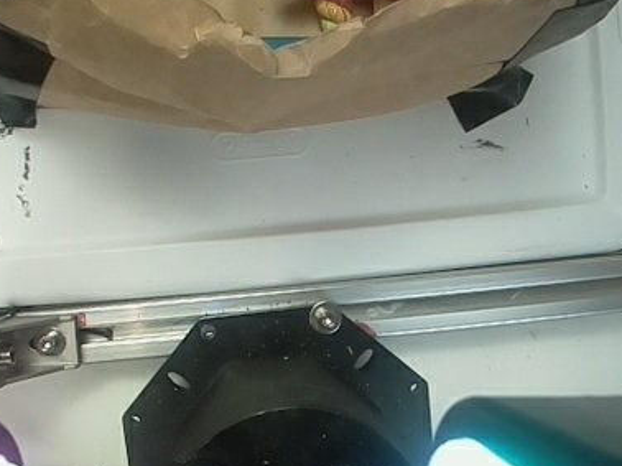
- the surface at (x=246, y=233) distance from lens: 10 inches
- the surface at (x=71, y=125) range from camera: 10 inches
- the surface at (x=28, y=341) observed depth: 9 inches
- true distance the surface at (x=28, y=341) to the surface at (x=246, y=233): 4 inches
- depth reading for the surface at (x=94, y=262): 10 inches
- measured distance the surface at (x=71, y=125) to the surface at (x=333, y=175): 5 inches
